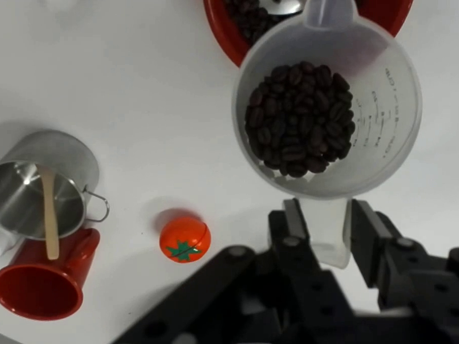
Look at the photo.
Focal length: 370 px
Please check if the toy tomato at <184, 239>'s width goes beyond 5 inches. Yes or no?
no
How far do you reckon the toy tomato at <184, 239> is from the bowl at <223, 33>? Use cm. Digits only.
24.2
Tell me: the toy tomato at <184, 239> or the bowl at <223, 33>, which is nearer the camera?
bowl
